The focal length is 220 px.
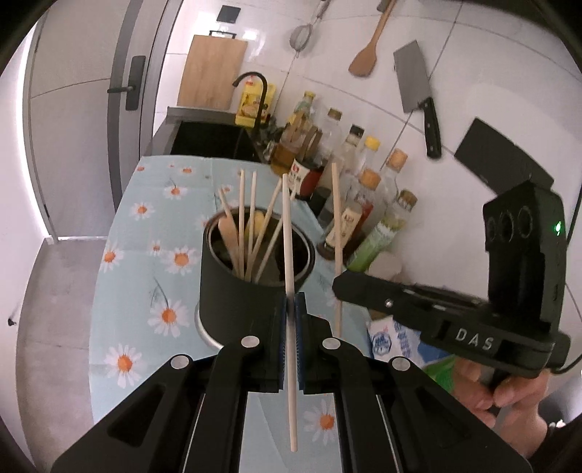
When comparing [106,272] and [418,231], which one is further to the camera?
[418,231]

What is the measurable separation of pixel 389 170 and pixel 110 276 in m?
0.52

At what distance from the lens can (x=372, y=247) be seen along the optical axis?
1.342 ft

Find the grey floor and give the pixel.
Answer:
(50,309)

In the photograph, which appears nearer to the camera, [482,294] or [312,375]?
[312,375]

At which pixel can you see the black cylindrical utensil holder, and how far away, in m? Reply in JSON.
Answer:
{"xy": [239, 291], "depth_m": 0.175}

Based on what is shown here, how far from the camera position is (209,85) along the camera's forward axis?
781mm

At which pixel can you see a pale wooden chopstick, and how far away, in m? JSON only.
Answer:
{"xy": [288, 262], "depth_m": 0.128}

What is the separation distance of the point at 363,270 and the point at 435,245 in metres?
0.15

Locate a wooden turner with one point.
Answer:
(367, 54)

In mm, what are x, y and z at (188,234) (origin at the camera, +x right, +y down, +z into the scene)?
(-193, -17, 387)

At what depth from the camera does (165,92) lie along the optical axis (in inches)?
29.14

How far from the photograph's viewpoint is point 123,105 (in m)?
0.69

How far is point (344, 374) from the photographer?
63 millimetres

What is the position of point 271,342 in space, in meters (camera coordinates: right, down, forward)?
(-0.008, 0.039, 0.082)

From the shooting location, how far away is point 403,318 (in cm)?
10.6

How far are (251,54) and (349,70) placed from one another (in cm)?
56.5

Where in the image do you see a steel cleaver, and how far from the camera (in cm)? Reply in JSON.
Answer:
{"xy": [417, 82], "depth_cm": 31.3}

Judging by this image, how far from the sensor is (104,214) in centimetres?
105.0

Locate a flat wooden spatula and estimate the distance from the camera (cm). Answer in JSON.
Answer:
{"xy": [227, 233], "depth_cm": 21.3}

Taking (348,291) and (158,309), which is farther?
(158,309)

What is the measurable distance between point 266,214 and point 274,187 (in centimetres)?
38.9

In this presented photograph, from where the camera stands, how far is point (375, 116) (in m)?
0.45
